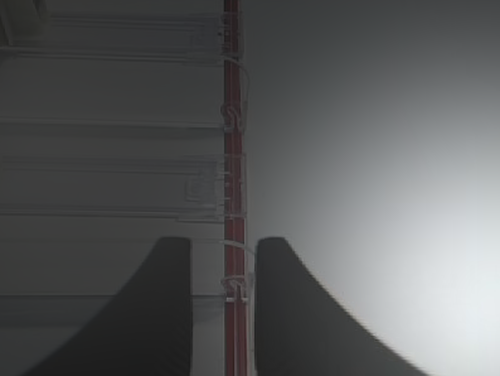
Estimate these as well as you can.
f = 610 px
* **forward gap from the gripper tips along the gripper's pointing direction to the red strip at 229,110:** 24.4 centimeters
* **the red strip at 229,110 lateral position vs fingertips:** 0.3 centimeters to the right
